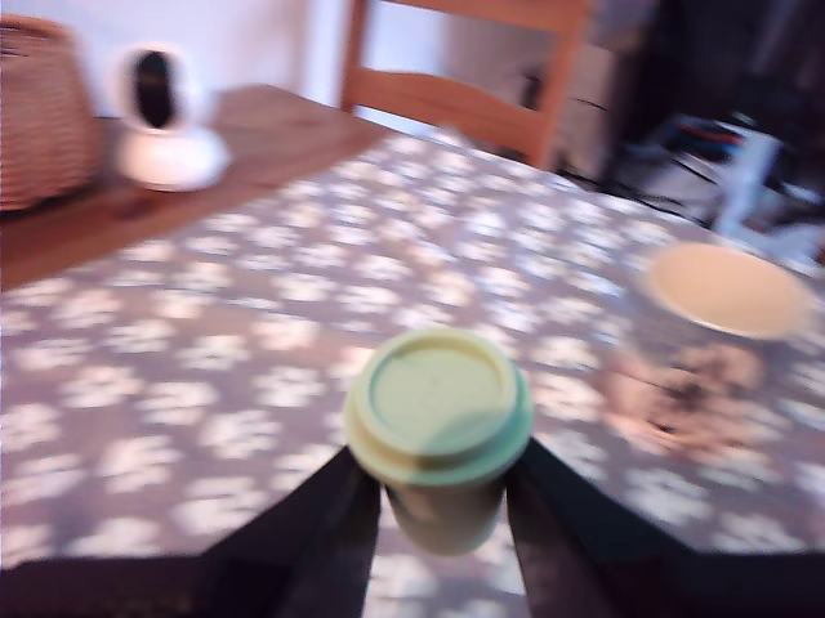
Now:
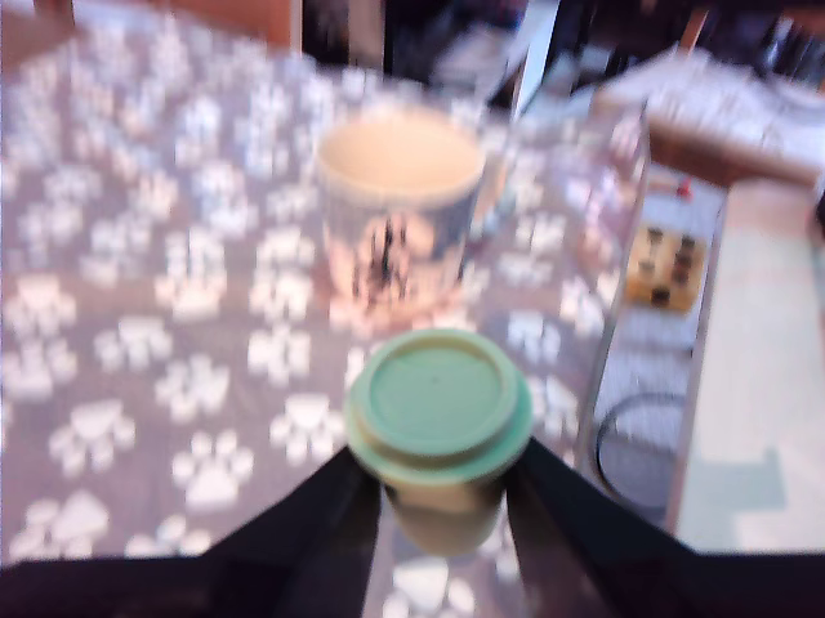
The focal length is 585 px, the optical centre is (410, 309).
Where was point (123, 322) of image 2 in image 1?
hidden
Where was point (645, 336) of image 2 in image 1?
out of view
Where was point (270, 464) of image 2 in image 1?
hidden
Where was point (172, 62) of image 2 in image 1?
[457, 175]
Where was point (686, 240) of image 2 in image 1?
out of view
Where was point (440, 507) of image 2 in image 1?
moved
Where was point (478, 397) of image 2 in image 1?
moved
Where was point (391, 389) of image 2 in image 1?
moved
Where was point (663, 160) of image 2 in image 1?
out of view
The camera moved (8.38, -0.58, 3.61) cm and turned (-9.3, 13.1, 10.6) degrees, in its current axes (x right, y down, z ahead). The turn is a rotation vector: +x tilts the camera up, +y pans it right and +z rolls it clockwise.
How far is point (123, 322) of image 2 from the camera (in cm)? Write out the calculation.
Same point in image 1: hidden, so can't triangulate
Depth by eye ≈ 29.0 cm
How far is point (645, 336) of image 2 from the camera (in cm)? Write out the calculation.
Same point in image 1: out of view, so can't triangulate
Depth by eye ≈ 121.0 cm
